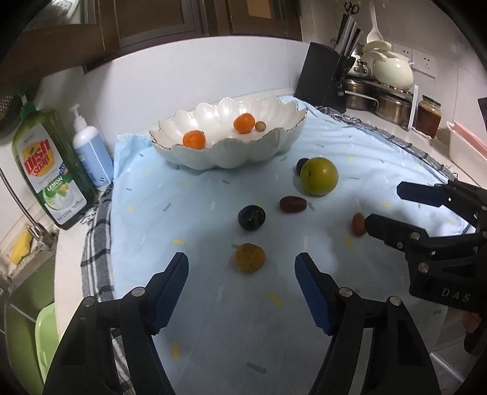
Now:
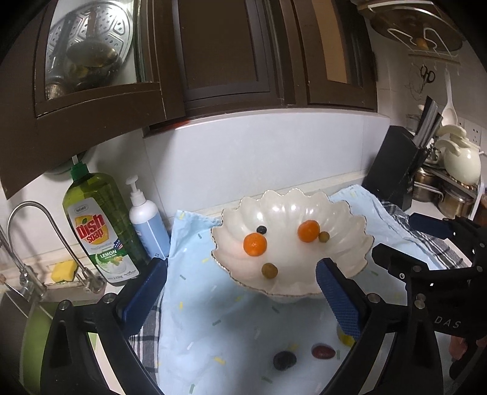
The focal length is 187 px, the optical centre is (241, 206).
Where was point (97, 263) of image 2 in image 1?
[45, 201]
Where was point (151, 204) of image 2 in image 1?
[92, 127]
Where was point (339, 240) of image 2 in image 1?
[276, 125]
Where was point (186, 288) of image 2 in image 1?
[133, 193]
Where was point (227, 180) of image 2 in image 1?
[160, 99]
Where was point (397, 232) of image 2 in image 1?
[336, 123]
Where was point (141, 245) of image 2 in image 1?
[85, 173]
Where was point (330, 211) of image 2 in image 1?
[263, 106]
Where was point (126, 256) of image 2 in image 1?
[72, 182]
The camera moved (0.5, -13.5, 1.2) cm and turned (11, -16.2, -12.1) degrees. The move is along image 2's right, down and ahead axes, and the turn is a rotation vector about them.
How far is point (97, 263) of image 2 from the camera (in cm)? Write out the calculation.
Same point in image 1: (45, 201)
Lens distortion: too large to triangulate
Estimated depth ~ 26.1 cm
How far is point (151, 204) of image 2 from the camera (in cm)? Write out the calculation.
Same point in image 1: (92, 127)
Lens distortion: too large to triangulate
Estimated depth ~ 32.2 cm
